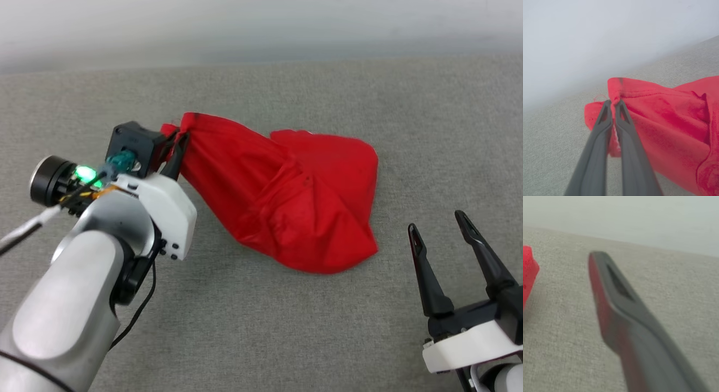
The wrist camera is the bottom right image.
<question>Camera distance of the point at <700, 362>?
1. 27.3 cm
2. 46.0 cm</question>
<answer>1. 27.3 cm</answer>
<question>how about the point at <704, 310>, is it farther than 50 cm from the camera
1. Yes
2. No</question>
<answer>2. No</answer>
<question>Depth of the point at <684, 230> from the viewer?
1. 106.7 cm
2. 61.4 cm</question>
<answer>2. 61.4 cm</answer>
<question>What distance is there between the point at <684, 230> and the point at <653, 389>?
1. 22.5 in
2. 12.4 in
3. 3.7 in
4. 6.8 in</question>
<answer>1. 22.5 in</answer>
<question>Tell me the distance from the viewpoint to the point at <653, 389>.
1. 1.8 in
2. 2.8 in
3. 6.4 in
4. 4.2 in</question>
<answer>2. 2.8 in</answer>
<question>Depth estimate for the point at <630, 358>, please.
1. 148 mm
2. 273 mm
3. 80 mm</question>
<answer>3. 80 mm</answer>
